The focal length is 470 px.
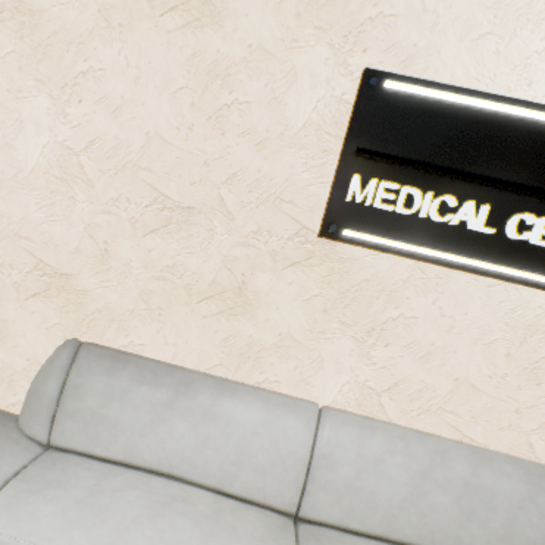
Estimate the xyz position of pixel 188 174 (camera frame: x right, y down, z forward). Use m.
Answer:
(-0.42, -0.46, 2.30)

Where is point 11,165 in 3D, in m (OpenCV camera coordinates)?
(-1.32, -0.53, 2.30)

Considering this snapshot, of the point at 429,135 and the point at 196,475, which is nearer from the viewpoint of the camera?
the point at 196,475

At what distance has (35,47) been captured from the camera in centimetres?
229

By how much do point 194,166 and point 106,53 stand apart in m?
0.67

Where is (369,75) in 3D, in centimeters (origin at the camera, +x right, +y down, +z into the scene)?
(40, -84, 224)

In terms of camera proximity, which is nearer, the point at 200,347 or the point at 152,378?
the point at 152,378

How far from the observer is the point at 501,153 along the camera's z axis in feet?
7.35

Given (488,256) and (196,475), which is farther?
(488,256)

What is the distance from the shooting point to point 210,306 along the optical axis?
7.60 feet

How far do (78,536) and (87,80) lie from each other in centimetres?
202

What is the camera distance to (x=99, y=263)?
7.59ft

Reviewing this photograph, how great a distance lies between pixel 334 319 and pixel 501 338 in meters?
0.77

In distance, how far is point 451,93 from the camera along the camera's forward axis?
2.24 metres

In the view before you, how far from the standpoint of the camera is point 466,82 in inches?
90.1

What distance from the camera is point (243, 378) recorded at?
232 cm

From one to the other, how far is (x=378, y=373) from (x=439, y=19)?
159 centimetres

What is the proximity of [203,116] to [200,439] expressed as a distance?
4.95ft

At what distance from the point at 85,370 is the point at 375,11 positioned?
208 cm

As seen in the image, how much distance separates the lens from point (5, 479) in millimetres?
1702

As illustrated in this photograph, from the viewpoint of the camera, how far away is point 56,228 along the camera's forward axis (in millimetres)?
2310
